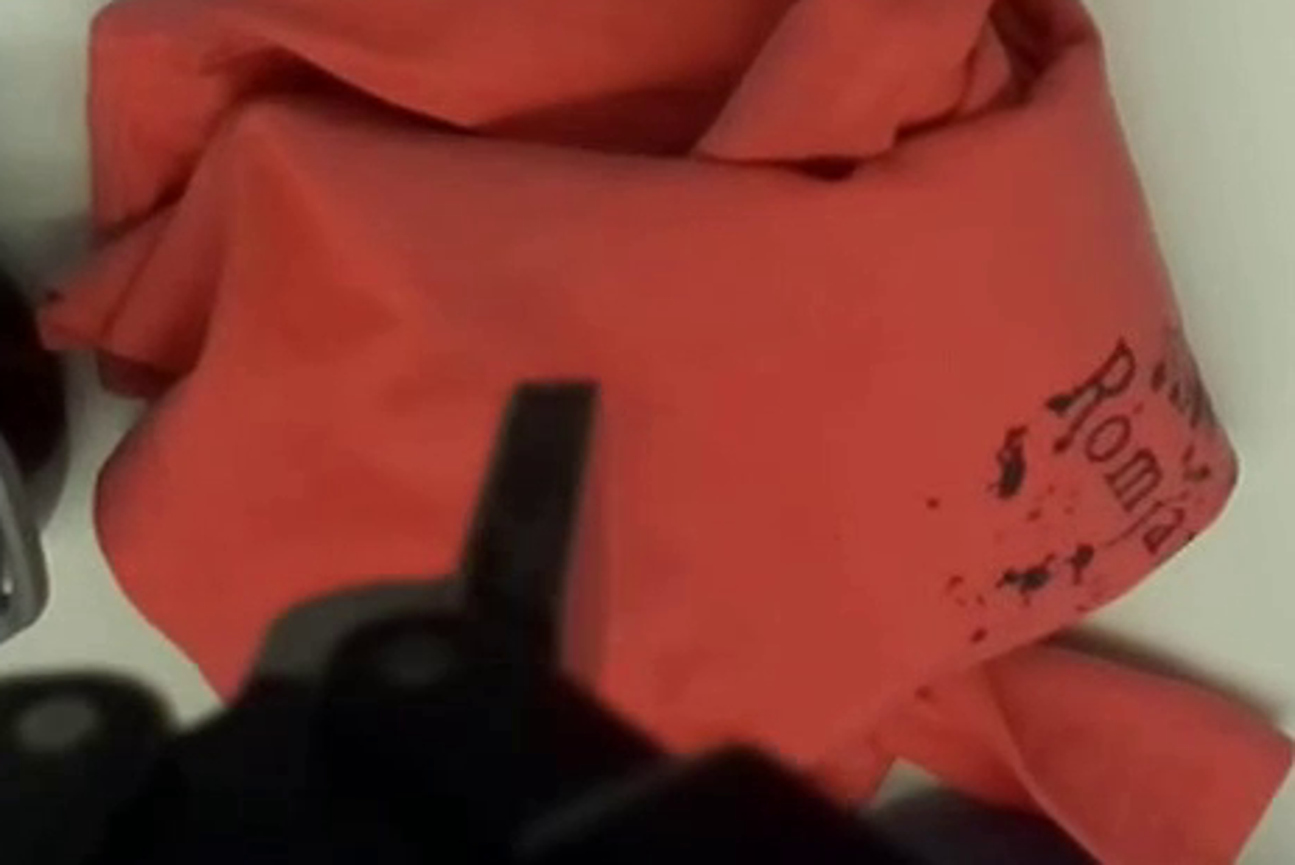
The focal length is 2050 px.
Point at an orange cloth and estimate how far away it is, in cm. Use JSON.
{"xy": [630, 113], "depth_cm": 39.6}
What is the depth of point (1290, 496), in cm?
46.3
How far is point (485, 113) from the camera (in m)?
0.396
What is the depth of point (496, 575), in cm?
12.7
